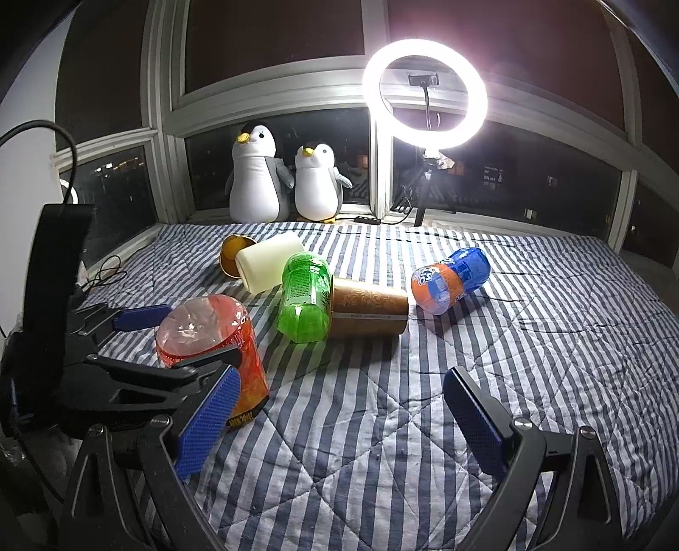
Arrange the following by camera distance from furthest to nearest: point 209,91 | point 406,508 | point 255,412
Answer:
point 209,91
point 255,412
point 406,508

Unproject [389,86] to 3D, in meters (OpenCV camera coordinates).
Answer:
(0.118, -0.503, 0.480)

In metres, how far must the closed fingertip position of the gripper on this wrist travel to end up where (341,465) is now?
0.12

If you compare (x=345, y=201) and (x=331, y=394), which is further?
(x=345, y=201)

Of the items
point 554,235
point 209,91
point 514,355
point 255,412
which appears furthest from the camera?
point 554,235

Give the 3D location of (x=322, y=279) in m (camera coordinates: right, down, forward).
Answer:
(-0.024, -0.018, 0.332)

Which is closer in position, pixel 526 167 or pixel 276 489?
pixel 276 489

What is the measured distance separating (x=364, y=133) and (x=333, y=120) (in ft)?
0.32

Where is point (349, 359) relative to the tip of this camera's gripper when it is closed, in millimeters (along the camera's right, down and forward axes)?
(8, 36, 152)

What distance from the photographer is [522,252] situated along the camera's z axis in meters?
0.48

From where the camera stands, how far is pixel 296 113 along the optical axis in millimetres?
615

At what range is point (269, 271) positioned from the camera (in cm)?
37.2

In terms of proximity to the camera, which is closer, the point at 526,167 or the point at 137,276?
the point at 137,276

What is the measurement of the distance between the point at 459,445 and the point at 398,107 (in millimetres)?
700

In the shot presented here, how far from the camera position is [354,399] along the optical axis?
0.780ft

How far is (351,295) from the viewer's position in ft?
0.90

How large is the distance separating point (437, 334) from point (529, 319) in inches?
6.24

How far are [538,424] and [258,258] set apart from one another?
0.41m

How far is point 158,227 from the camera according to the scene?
0.76m

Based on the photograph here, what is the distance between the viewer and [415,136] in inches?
19.44

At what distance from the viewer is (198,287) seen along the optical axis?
42.1cm

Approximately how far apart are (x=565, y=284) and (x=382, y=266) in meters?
0.38

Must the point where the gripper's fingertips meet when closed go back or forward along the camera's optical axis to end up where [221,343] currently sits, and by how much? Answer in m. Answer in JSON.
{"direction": "forward", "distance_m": 0.042}

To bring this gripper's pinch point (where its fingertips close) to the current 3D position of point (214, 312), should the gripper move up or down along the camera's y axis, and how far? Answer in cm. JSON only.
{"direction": "up", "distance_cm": 2.1}

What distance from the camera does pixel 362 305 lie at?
273 millimetres

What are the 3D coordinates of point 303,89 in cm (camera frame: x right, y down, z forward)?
(-9.8, -53.7, 52.8)

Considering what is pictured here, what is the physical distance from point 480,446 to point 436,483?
135mm
